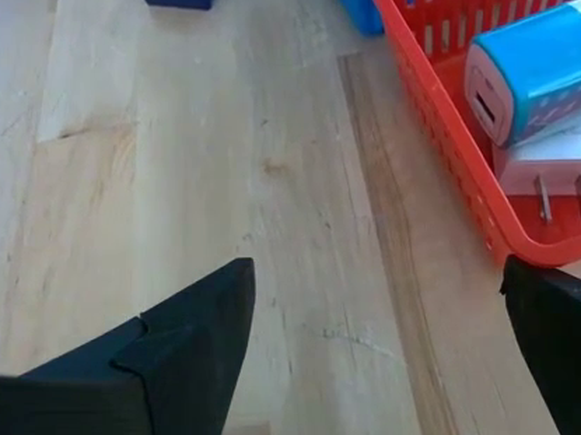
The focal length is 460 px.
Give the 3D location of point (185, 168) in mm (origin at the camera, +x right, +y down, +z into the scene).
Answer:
(-41, -20, 186)

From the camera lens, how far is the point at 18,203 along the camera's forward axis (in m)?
0.20

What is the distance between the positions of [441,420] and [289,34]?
167 millimetres

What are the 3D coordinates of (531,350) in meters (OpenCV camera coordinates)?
(0.050, 0.028, 0.090)

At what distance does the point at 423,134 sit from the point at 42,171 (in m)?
0.16

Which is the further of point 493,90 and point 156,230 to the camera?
point 156,230

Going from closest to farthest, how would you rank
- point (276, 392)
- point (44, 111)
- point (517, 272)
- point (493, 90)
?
point (517, 272), point (493, 90), point (276, 392), point (44, 111)

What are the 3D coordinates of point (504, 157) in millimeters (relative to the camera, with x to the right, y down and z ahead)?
(66, -18, 132)

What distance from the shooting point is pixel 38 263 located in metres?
0.18

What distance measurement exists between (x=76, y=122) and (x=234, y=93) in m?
0.07

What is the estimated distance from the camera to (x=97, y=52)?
0.22 meters

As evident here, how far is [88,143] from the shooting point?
20.1 centimetres

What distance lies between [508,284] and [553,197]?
0.198 feet

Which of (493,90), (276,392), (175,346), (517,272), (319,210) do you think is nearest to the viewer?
(175,346)

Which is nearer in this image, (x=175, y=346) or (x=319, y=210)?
(x=175, y=346)

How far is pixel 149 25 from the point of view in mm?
224

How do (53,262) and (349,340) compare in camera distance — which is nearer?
(349,340)

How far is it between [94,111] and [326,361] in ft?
0.48

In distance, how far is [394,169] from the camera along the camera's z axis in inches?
6.56

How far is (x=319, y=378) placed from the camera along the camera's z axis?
144 mm

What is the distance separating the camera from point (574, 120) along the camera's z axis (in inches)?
4.71

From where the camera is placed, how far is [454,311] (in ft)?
0.47

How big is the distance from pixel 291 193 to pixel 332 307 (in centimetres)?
4.6
